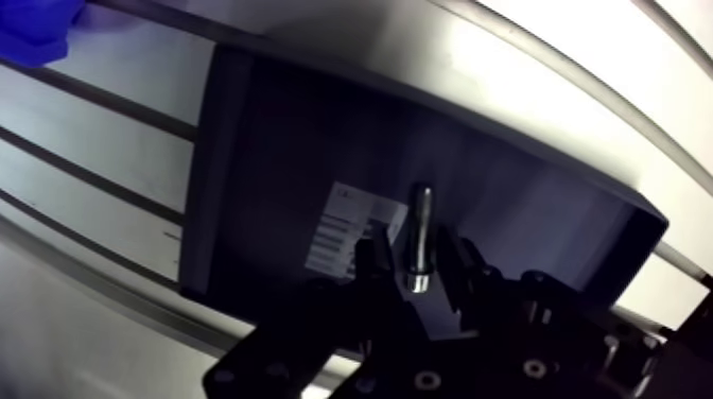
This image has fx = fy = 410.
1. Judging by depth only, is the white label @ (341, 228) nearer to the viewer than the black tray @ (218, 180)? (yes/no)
no
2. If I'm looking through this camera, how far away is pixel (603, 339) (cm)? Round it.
10 cm
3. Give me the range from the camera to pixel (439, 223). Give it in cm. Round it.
18 cm
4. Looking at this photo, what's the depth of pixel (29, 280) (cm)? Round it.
23 cm
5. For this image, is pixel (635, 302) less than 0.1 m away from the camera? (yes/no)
no
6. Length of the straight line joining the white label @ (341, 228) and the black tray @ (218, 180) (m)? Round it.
0.06 m
